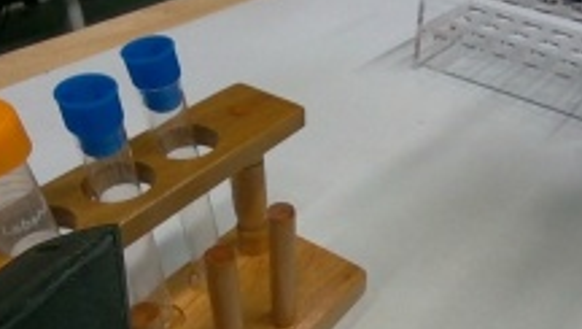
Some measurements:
Which object lies further away from the lens, the point at (486, 117) or the point at (157, 195)? the point at (486, 117)
Is the camera closer to the point at (154, 14) than to the point at (262, 238)? Answer yes or no. no
depth check: the point at (330, 241) beyond the point at (559, 314)? Answer yes or no. yes
How far does the camera sit from the point at (559, 303)? I need it in centimetres. 25 cm
If you stretched a string from the point at (154, 14) straight to the point at (486, 117), how long would it be? I need it in centimetres. 35 cm
Estimate how far the point at (330, 241) lies from the point at (262, 238) in the physical scene. I need it in centimetres. 5 cm
How much is the distance from the point at (559, 303) to the point at (157, 195)? I need it in centimetres. 18 cm
